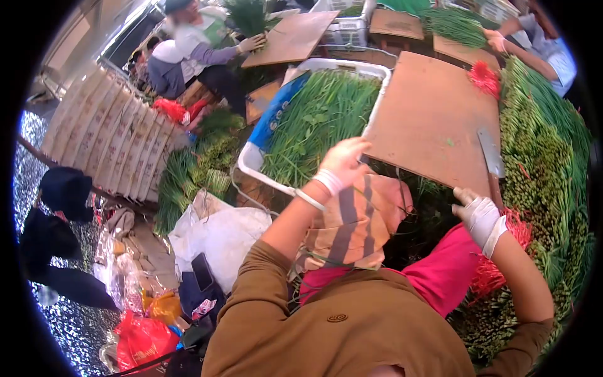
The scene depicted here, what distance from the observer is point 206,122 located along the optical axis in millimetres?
1301

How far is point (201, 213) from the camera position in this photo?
2.448ft

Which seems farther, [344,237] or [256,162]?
[256,162]

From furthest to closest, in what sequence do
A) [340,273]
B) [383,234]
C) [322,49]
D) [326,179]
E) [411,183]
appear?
[322,49] > [411,183] > [383,234] > [340,273] > [326,179]

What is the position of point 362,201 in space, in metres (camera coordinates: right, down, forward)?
(0.134, 0.032, 0.469)

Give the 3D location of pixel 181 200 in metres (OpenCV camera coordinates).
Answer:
(-0.774, 0.070, 0.998)

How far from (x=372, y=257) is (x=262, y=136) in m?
0.666

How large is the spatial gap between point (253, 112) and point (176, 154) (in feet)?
2.285

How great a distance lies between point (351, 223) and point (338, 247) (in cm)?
6.3

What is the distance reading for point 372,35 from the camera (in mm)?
1138

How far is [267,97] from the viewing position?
38.44 inches

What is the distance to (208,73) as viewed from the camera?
1001mm

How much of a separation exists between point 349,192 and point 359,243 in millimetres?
128

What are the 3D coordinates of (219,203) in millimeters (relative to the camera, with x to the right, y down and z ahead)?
(-358, 59, 720)

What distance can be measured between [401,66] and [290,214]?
744 millimetres

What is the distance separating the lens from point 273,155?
2.739 ft

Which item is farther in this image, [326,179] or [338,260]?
[338,260]

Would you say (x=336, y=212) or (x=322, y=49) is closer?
(x=336, y=212)

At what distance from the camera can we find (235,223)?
0.658 m

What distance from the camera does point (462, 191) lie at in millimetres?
317

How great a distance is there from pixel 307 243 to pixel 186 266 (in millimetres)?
583

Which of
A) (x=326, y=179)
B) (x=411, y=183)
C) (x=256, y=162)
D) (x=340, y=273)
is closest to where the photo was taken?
(x=326, y=179)

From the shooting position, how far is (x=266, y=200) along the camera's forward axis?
3.578 feet
